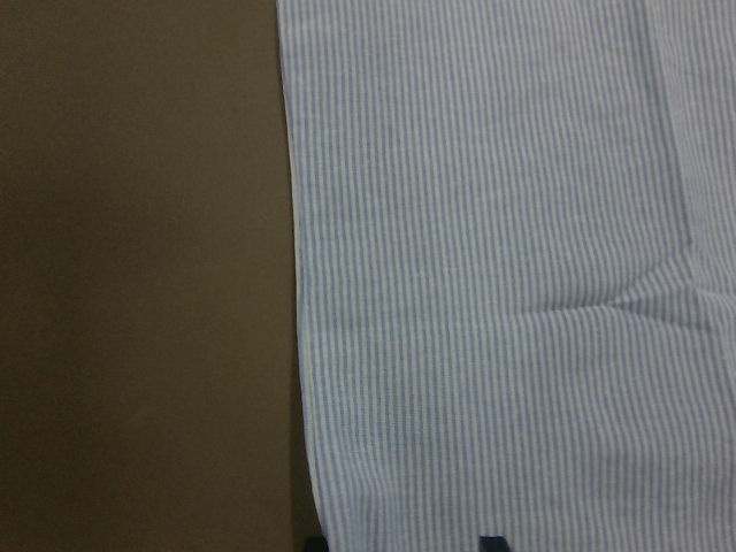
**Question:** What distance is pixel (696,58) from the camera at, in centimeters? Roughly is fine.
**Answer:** 19 centimeters.

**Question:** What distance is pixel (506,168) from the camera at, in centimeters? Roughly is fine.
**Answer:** 18 centimeters.

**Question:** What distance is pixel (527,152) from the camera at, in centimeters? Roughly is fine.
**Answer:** 18 centimeters.

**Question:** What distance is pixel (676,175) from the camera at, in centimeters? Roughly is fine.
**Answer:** 18 centimeters.

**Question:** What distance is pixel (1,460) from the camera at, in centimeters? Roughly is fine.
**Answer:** 15 centimeters.

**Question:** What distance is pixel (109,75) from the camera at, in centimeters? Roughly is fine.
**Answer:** 18 centimeters.

